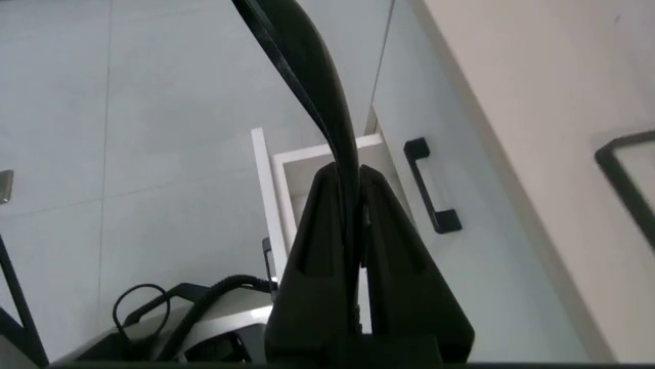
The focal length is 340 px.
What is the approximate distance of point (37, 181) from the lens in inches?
43.64

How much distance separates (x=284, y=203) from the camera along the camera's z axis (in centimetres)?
49.0

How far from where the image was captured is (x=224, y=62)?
122.2 centimetres

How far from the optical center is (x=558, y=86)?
0.226m

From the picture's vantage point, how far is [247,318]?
2.223ft

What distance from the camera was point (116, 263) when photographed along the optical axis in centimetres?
98.4

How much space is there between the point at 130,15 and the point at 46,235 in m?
0.912

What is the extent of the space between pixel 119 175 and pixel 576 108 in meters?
1.211

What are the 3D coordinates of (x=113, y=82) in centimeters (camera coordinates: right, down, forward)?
(-78.6, -38.4, 123.5)

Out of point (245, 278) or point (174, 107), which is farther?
point (174, 107)

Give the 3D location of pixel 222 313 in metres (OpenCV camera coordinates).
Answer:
(-0.209, 0.263, 0.685)

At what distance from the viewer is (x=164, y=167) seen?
1.087m

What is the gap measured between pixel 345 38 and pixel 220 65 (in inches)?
31.12

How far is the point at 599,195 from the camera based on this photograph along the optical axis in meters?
0.193

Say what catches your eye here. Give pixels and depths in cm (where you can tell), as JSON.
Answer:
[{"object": "spoon", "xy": [307, 72], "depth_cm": 9.7}, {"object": "drawer", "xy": [268, 205]}]

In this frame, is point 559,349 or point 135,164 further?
point 135,164

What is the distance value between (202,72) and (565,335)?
1.276 metres
